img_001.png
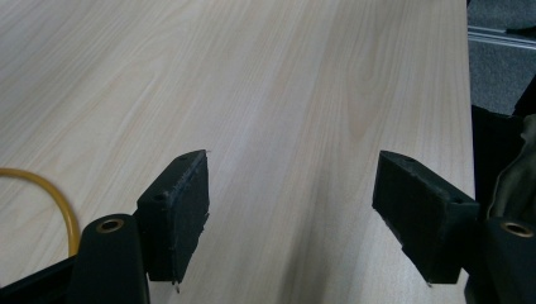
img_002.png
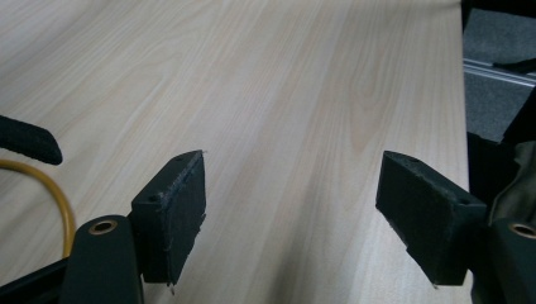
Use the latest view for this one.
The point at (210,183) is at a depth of 167 mm.
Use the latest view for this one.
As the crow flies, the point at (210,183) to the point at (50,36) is 223 mm.
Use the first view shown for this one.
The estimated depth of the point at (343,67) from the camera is 207 mm.
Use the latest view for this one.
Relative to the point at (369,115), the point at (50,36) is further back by 53 mm.
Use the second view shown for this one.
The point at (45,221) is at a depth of 154 mm.
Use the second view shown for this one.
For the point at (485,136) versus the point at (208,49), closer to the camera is the point at (208,49).
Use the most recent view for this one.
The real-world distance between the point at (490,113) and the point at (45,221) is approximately 1380 mm.
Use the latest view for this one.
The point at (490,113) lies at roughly 1072 mm from the camera.
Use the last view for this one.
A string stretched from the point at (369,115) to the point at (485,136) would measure 1101 mm.
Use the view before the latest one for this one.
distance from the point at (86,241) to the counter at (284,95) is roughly 158 mm
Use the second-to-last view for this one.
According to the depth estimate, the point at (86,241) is 62 mm from the camera.
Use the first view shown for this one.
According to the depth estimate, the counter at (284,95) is 197 mm from the camera.
